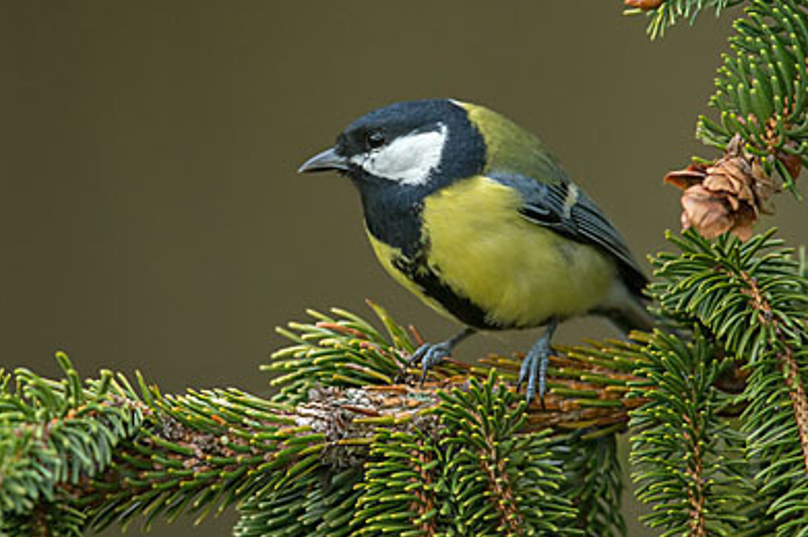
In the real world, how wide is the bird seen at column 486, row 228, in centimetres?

Around 6.3 cm across.

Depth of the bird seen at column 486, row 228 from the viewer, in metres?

Looks like 0.434 m.

